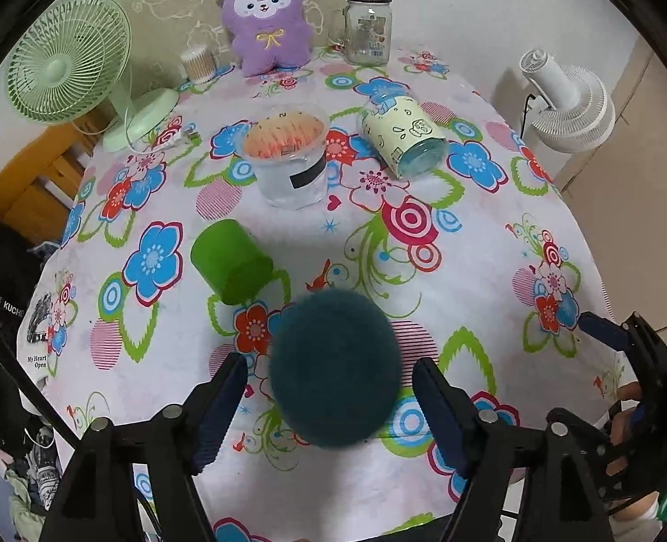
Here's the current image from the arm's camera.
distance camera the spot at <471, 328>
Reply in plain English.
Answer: About 20.2 cm.
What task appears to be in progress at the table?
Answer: Black gripper jaws appear to be positioned to handle a dark teal round object on the table.
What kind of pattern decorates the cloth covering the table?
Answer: Colorful flowers, leaves and circles
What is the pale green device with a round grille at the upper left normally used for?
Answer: It is a fan, which is normally used to circulate air and provide cooling.
